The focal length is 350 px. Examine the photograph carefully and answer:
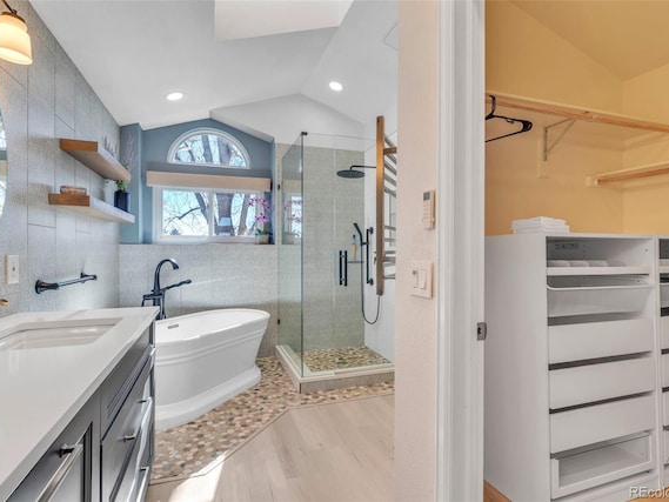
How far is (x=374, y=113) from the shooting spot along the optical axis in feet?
12.3

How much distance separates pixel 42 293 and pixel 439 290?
6.39 feet

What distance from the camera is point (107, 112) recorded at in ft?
9.61

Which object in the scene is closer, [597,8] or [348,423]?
[597,8]

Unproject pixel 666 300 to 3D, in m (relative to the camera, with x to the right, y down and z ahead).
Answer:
(1.66, 0.25, 1.80)

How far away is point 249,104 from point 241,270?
1841mm

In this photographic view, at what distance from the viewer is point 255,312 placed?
3525mm

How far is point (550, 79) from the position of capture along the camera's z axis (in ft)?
6.33

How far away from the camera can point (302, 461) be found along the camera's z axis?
78.1 inches

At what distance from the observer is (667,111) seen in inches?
82.3

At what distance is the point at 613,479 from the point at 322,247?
2.57 meters

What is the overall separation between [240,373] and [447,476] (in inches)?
90.0

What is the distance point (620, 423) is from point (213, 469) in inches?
77.3

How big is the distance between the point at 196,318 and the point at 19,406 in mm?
2865

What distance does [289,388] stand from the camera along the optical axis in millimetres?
3014

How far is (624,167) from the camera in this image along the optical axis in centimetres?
219

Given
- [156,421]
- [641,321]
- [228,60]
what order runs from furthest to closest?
[228,60], [156,421], [641,321]

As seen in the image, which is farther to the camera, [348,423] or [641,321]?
[348,423]

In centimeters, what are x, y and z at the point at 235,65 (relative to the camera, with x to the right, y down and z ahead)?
(-81, -152, 288)

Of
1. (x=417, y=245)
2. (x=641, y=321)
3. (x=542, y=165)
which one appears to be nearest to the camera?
(x=417, y=245)

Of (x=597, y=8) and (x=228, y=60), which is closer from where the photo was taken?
(x=597, y=8)

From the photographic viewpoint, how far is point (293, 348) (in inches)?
140

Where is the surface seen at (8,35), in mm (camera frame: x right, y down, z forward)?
(-1169, -772, 1252)
